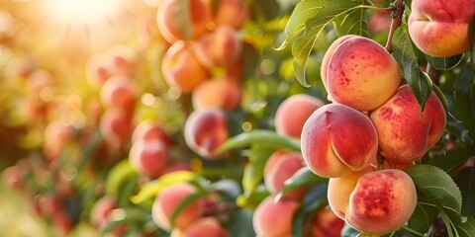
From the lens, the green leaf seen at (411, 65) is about 0.953 m away.
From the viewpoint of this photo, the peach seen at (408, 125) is 0.954 m away.
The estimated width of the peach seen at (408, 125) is 0.071 m.
